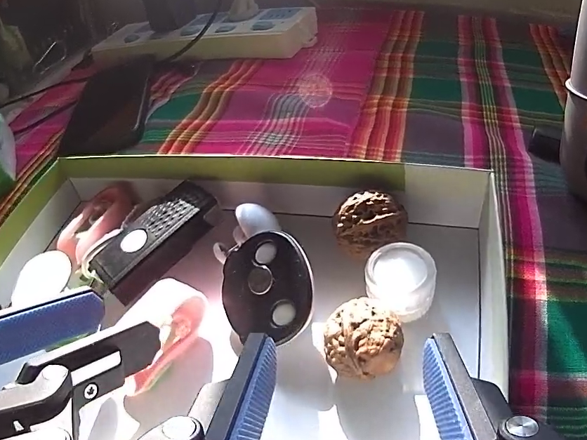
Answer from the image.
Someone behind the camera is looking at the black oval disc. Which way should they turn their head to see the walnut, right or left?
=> Right.
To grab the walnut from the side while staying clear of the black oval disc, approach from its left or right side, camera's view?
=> Right.
